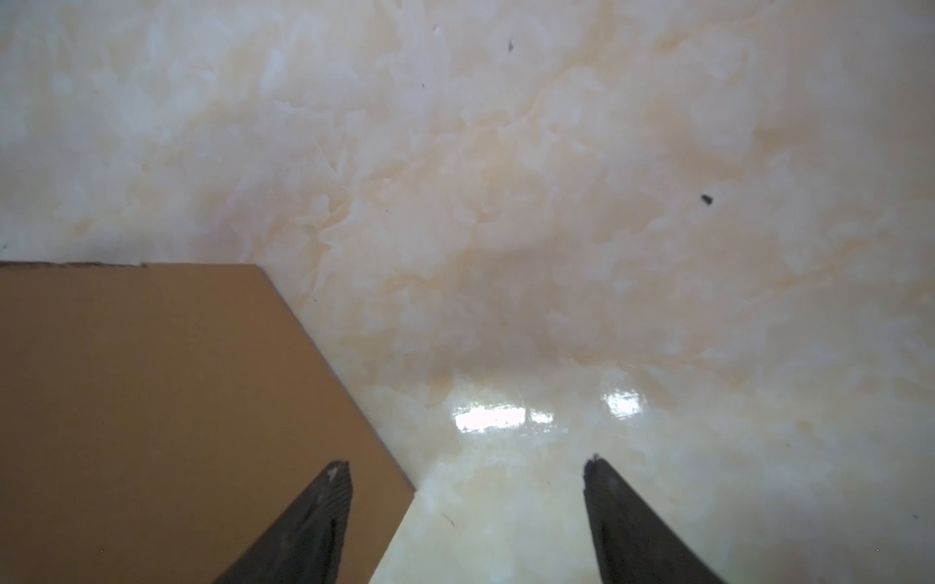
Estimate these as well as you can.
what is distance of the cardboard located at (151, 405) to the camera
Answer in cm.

10.6cm.

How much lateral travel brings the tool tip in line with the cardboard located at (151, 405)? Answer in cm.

Left 10.2cm.

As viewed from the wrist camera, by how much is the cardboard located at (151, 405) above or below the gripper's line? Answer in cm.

Up 1.0cm.

